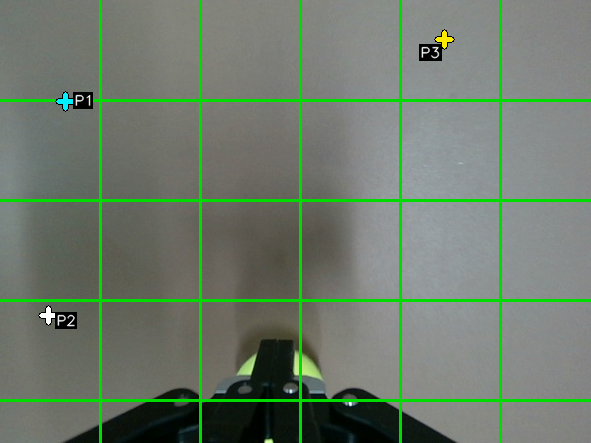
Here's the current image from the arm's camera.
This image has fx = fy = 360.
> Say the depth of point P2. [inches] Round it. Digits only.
12
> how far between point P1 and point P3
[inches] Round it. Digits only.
11
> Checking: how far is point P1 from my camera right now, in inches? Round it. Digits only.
11
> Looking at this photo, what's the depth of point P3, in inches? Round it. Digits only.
9
